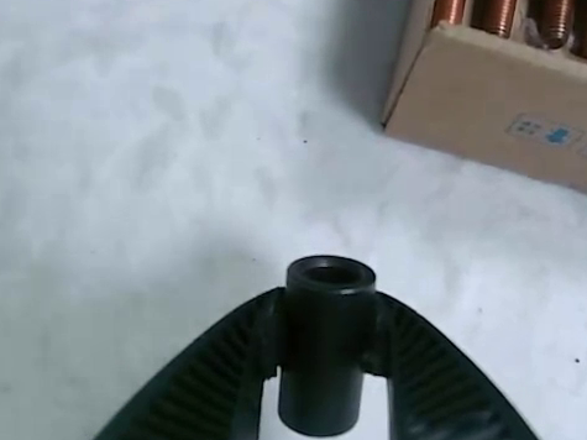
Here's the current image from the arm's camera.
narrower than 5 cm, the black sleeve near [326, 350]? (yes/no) Yes.
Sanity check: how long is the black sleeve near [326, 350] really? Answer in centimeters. 4.1 cm.
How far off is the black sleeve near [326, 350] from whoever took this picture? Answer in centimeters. 11.7 cm.
